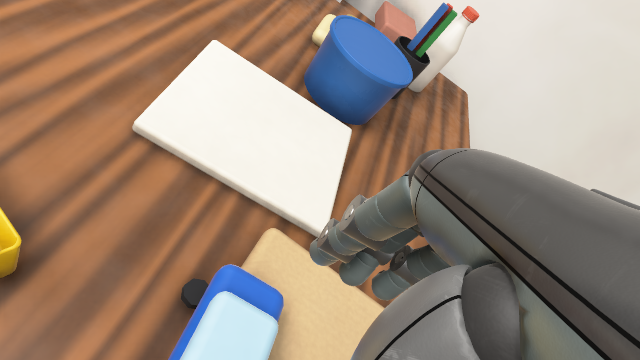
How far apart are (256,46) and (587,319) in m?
0.742

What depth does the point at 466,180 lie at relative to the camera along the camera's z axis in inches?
4.35

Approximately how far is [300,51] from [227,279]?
21.59 inches

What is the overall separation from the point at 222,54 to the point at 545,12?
2.748ft

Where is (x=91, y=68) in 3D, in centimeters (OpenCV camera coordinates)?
(-27.2, -13.3, 52.2)

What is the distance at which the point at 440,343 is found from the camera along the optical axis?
8.2 centimetres

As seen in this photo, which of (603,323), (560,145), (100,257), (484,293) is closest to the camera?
(603,323)

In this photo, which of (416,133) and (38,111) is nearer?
(38,111)

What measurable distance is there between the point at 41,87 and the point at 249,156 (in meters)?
0.235

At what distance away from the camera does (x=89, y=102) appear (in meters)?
0.490

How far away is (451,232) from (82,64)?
0.539m

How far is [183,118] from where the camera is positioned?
1.731ft

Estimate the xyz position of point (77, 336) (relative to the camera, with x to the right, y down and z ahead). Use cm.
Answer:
(-19.2, 12.4, 34.8)

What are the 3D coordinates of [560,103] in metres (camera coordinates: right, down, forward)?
(0.653, -0.208, 1.190)

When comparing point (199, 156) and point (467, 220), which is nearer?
point (467, 220)

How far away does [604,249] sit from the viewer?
0.070 m

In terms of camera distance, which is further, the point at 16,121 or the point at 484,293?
the point at 16,121

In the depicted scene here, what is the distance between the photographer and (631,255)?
66 millimetres

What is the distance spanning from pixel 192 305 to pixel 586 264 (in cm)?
37.6

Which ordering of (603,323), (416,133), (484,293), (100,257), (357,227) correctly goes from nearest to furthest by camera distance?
(603,323)
(484,293)
(357,227)
(100,257)
(416,133)

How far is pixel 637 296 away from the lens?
0.200ft

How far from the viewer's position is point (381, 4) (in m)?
1.144

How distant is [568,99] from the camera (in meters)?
1.179
